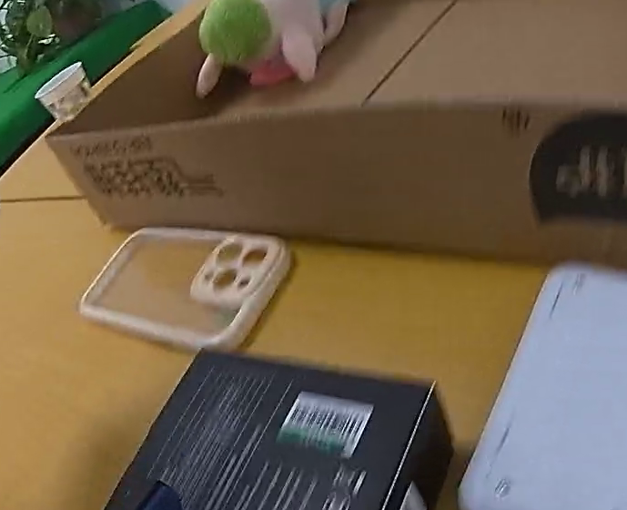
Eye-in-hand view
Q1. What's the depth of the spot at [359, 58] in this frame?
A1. about 0.454 metres

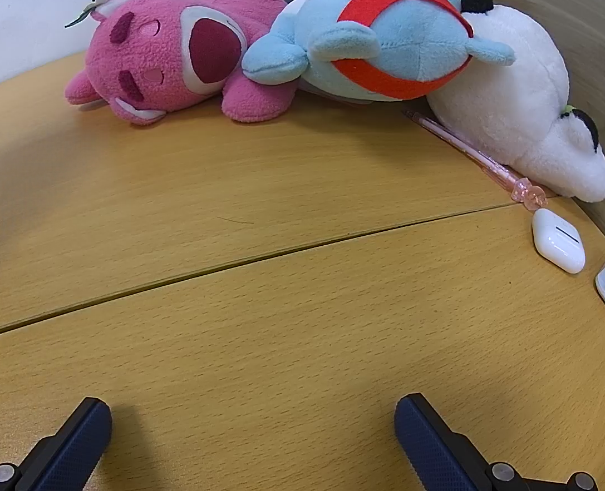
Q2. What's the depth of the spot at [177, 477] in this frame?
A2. about 0.082 metres

